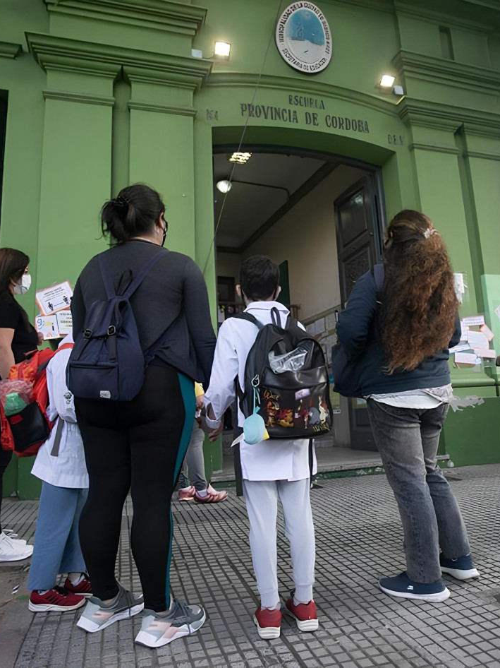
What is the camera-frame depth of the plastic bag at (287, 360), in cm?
215.8
